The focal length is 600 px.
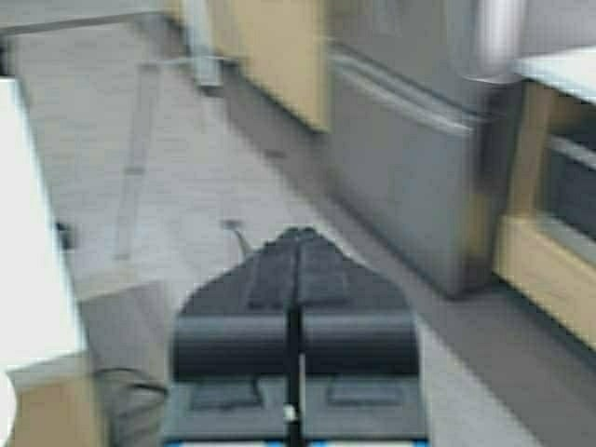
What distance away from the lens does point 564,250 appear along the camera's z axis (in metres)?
1.62

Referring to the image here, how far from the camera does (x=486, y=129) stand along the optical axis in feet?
5.28

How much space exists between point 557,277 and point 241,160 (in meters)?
1.36

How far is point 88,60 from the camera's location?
3636mm

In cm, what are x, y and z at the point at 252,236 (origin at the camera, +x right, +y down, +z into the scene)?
(-23.9, 8.9, 203.6)

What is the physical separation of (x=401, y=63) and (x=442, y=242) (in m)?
0.55

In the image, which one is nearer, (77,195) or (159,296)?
(159,296)

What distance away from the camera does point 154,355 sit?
1.57 meters

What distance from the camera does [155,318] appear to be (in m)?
1.70

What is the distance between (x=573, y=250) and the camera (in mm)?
1616

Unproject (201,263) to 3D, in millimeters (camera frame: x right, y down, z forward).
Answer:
(-394, 173, 1937)

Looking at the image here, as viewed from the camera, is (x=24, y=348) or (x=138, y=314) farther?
(x=138, y=314)

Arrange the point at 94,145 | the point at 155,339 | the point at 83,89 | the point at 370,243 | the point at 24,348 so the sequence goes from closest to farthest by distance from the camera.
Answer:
1. the point at 24,348
2. the point at 155,339
3. the point at 370,243
4. the point at 94,145
5. the point at 83,89

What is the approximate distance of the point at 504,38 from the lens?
1.35 m

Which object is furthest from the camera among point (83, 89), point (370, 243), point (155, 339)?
point (83, 89)

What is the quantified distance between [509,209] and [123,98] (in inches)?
85.06

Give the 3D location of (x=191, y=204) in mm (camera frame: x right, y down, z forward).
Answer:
(-495, -20, 2247)

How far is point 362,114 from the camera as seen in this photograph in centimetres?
203.3

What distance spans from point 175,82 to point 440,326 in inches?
87.92

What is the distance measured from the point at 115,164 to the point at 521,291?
167.7cm

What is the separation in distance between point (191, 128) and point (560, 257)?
179.4cm

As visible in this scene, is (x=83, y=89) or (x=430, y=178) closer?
(x=430, y=178)

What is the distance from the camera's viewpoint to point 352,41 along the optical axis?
1.98 m
